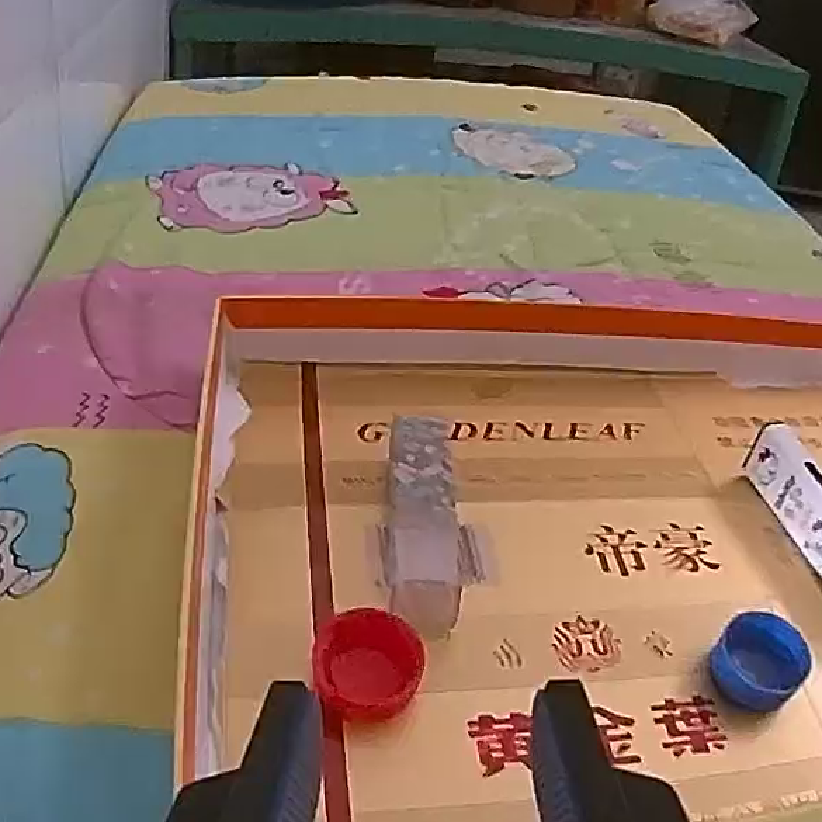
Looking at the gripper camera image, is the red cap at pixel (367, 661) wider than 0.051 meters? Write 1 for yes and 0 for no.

0

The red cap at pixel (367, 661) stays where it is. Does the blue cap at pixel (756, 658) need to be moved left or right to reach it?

left

